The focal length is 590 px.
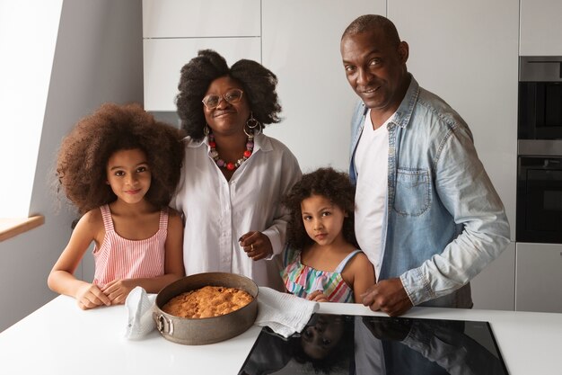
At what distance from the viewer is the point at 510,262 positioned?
2.74 meters

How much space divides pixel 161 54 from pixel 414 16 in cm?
121

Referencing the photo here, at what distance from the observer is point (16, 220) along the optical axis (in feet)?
7.48

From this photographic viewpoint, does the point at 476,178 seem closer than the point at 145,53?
Yes

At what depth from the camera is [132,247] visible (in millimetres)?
1632

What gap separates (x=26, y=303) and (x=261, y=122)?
132cm

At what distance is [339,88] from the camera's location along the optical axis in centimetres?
276

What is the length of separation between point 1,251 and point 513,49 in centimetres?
229

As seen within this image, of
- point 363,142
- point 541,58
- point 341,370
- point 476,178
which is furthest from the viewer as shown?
point 541,58

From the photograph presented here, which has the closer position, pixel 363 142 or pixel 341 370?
pixel 341 370

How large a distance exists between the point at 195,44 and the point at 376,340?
2018 millimetres

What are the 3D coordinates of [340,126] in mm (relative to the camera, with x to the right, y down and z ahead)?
(283, -290, 2791)

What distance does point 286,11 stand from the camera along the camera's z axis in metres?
2.75

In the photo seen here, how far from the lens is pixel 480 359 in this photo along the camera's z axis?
110cm

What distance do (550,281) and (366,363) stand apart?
1.96 meters

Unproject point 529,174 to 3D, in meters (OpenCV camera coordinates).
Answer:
(1.13, -0.06, 2.69)

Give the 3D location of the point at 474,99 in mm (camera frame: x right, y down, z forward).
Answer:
(883, -401, 2682)

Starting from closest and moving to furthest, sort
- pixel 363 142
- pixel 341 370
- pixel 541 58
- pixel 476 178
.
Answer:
pixel 341 370, pixel 476 178, pixel 363 142, pixel 541 58

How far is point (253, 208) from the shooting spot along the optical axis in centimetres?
165

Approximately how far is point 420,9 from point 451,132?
4.93ft

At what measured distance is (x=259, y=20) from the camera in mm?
2768

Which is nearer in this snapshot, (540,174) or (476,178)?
(476,178)

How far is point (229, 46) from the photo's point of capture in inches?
111
